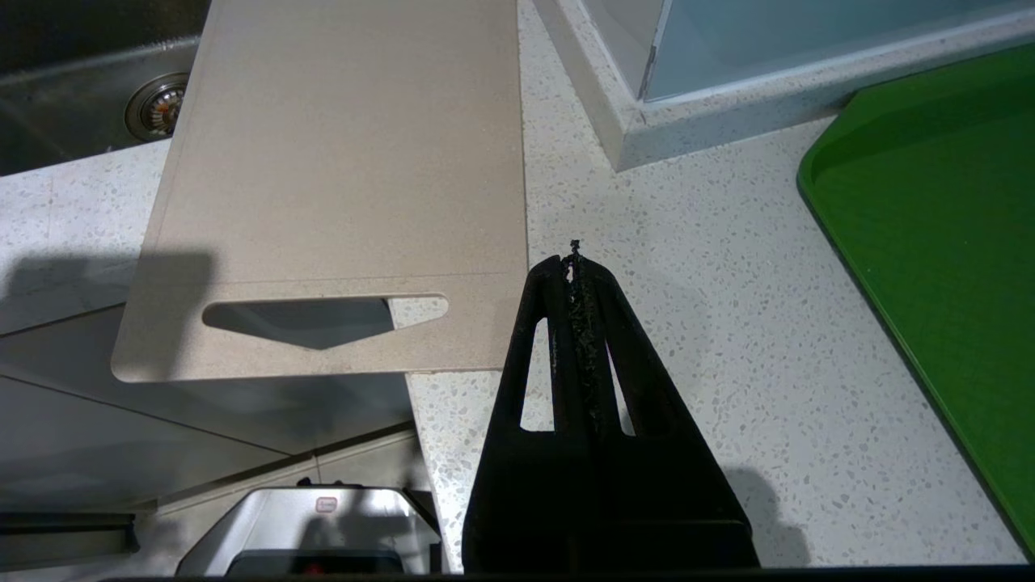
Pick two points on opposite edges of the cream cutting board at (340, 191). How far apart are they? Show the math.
Physical size ≈ 25.2 cm
Edges: (158, 191), (524, 191)
Apparent size = 524 - 158 = 366 px
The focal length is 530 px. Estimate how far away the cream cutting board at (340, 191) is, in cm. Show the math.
Distance = focal length * physical size / apparent size = 530 * 25.2 / 366 = 36.5 cm
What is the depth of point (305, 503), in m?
0.878
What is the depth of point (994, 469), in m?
0.281
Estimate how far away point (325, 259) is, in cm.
33.6
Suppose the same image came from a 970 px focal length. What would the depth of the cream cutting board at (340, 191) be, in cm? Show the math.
Distance = focal length * physical size / apparent size = 970 * 25.2 / 366 = 66.8 cm
